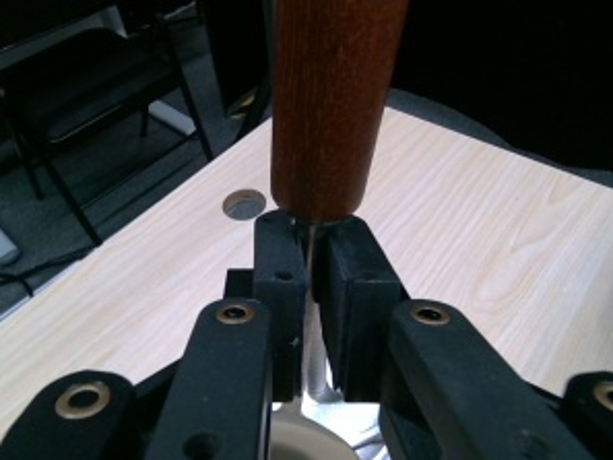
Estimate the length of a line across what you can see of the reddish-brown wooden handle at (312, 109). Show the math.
Actual size ≈ 2.0 cm
Opposite edges: (274, 108), (381, 112)
Apparent size = √((381 - 274)² + (112 - 108)²) = 107 px
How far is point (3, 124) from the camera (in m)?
1.871
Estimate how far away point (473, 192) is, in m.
0.485
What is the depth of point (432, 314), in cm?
7.6
